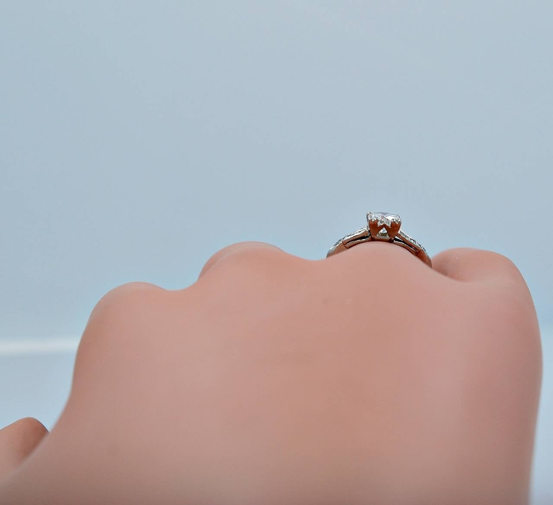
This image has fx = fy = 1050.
Query: how far between the ring shank located at (x=368, y=238) and the prong setting located at (x=383, y=226)
(in millimeters) No need to be exact. Number only.
Result: 4
Query: Which is farther out, the spot at pixel (x=368, y=274) or the prong setting located at (x=383, y=226)?
Result: prong setting located at (x=383, y=226)
Query: What's the range from the camera to the spot at pixel (x=433, y=345)? (in millimeters) No need to be exact. Number only.
Result: 151
Query: Give me the depth of the ring shank located at (x=368, y=238). (in millimeters) No need to be exact. Number only.
Result: 191
